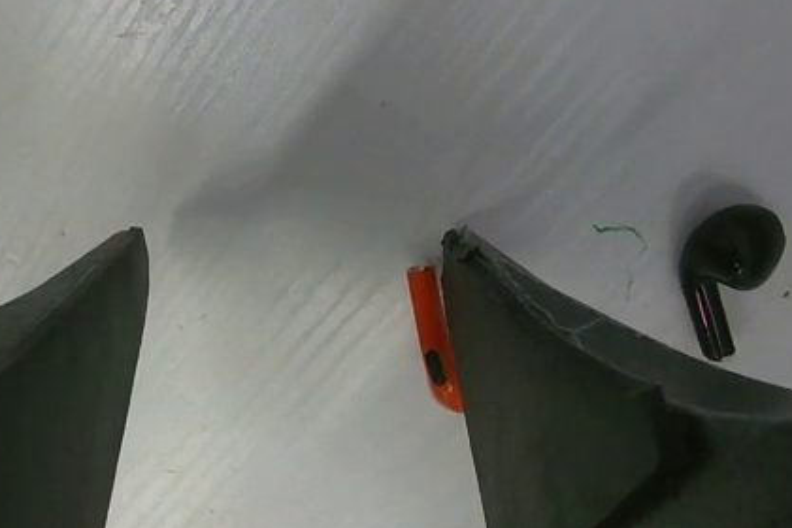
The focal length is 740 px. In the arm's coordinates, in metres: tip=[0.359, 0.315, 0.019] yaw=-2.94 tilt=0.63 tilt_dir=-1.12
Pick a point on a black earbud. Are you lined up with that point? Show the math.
Black earbud: at (732, 249)
Spot straight below the gripper: (301, 231)
Gap right in the picture ≈ 0.082 m
Gap up in the picture ≈ 0.005 m, ignoring height (the point only appears below the landing spot because of the viewpoint)
Picture right, in the arm's axes = (cos(yaw), sin(yaw)) = (cos(-2.94), sin(-2.94)) = (-0.980, -0.200)
Picture up, in the arm's axes = (-sin(yaw), cos(yaw)) = (0.200, -0.980)
Move = gap right × picture right + gap up × picture up = 0.082 × (-0.980, -0.200) + 0.005 × (0.200, -0.980) = (-0.079, -0.021) m
Goal = tip + move = (0.359, 0.315) + (-0.079, -0.021) = (0.280, 0.294) m
Length of the move = √((-0.079)² + (-0.021)²) = 0.082 m
Lined up (within 0.02 m)? 0.082 ≥ 0.02, so no
